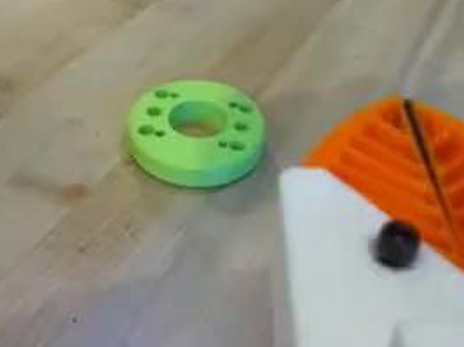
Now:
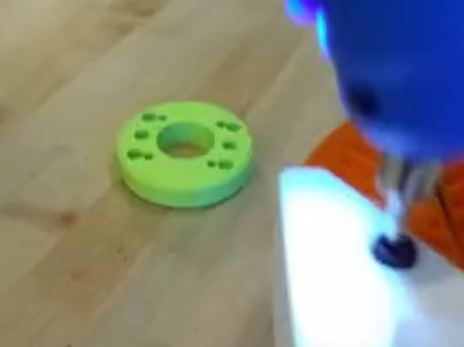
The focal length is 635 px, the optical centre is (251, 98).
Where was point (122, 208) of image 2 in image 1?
[132, 184]
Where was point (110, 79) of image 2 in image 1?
[123, 54]
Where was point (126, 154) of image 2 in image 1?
[137, 130]
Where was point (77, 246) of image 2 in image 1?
[85, 220]
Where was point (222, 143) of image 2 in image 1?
[234, 124]
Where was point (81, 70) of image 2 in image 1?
[94, 43]
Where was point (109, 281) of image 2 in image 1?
[116, 256]
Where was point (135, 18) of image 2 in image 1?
out of view
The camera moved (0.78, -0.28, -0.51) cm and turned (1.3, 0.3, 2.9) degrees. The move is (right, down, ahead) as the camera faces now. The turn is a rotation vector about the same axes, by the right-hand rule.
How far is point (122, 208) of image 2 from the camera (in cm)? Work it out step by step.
Match in image 1: (132, 184)
Lens distortion: small
With the camera's turn undone = (132, 184) rotated by (-1.3, -0.3, -2.9) degrees = (133, 205)
Disparity in x = 133 - 122 = 11 px
Pixels from centre = 133 - 251 = -118 px
Depth = (focal length * move right - pixels from centre * move ahead) / disparity = (635 * 0.78 - (-118) * (-0.51)) / 11 = (495.3 - 60.18) / 11 = 435.12 / 11 = 39.6 cm
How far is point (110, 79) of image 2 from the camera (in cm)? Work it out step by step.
Match in image 1: (123, 54)
Lens distortion: small
With the camera's turn undone = (123, 54) rotated by (-1.3, -0.3, -2.9) degrees = (118, 75)
Disparity in x = 118 - 110 = 8 px, too small to triangulate
Depth by eye: about 49.6 cm
